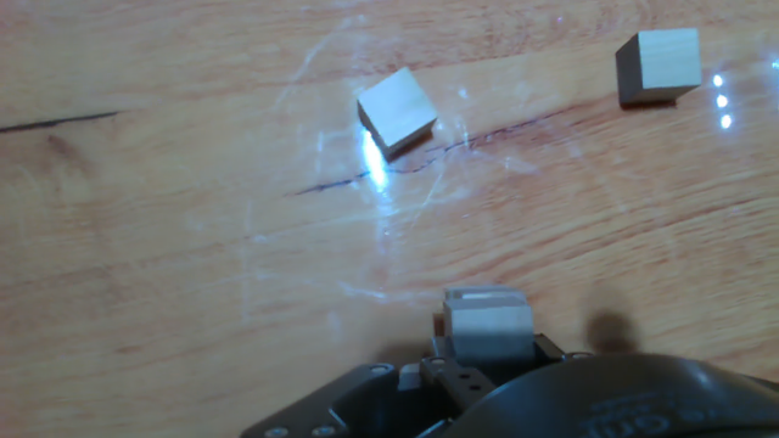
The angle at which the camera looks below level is 88 degrees.
